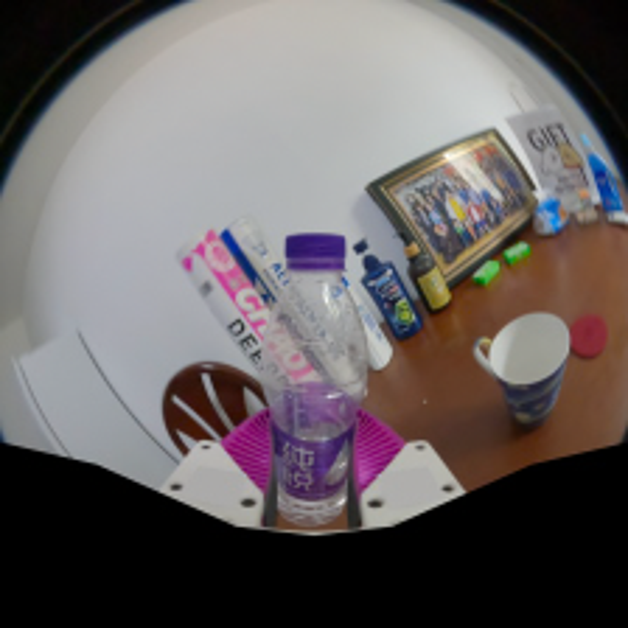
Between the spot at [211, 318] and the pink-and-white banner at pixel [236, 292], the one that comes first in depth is the pink-and-white banner at pixel [236, 292].
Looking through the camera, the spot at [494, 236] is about 54 centimeters away.
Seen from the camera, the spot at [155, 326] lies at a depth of 71 centimeters.
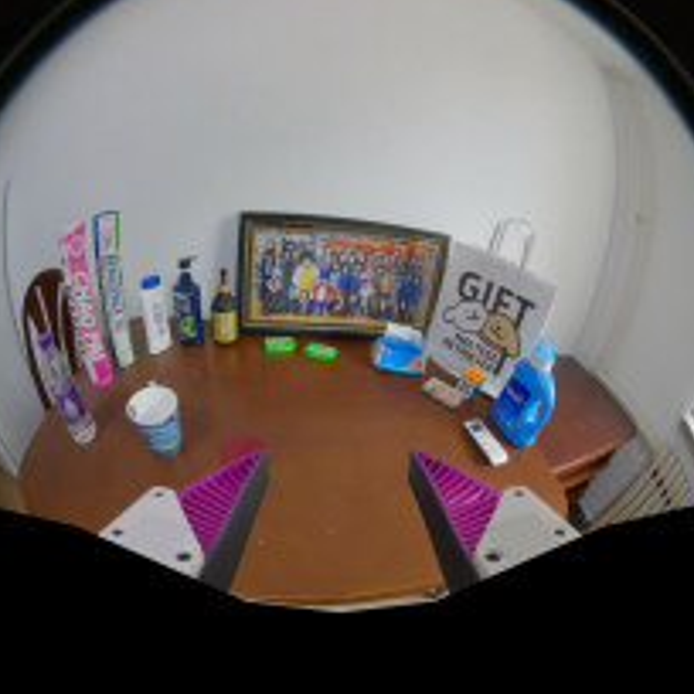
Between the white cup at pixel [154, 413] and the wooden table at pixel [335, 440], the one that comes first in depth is the white cup.
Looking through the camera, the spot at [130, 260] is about 72 centimeters away.
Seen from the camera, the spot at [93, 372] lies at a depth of 50 centimeters.
